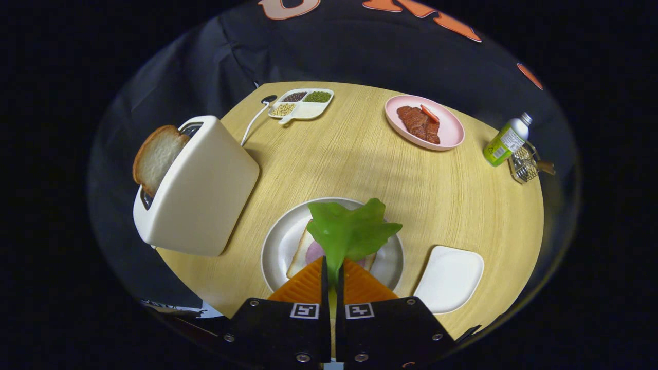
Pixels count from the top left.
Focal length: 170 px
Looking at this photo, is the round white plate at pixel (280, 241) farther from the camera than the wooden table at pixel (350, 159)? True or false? False.
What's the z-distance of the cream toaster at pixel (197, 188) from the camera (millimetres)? 167
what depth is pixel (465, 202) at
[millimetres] 254
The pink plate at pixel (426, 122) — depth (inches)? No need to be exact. 12
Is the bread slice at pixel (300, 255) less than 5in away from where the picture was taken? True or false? False.
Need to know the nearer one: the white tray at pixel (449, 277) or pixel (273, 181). white tray at pixel (449, 277)
